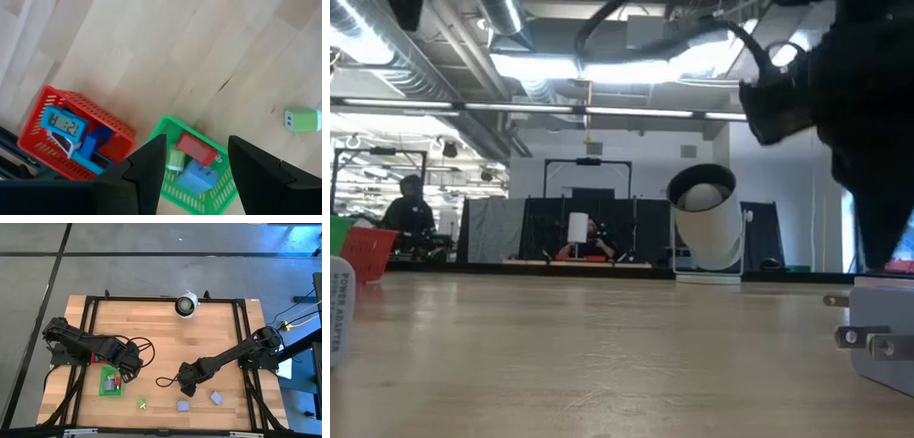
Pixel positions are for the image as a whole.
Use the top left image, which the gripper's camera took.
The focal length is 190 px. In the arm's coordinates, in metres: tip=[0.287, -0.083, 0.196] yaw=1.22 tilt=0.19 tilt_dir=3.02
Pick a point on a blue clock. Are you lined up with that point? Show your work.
Blue clock: at (64, 124)
Spot straight below the gripper: (191, 100)
Gap right in the picture ≈ -0.188 m
Gap up in the picture ≈ -0.031 m
Picture right, in the arm's axes = (cos(yaw), sin(yaw)) = (cos(1.22), sin(1.22)) = (0.344, 0.939)
Picture up, in the arm's axes = (-sin(yaw), cos(yaw)) = (-0.939, 0.344)
Move = gap right · picture right + gap up · picture up = -0.188 · (0.344, 0.939) + (-0.031) · (-0.939, 0.344) = (-0.036, -0.187) m
Target = tip + move = (0.287, -0.083) + (-0.036, -0.187) = (0.251, -0.270) m
Length of the move = √((-0.036)² + (-0.187)²) = 0.190 m
Lined up (within 0.02 m)? 0.190 ≥ 0.02, so no
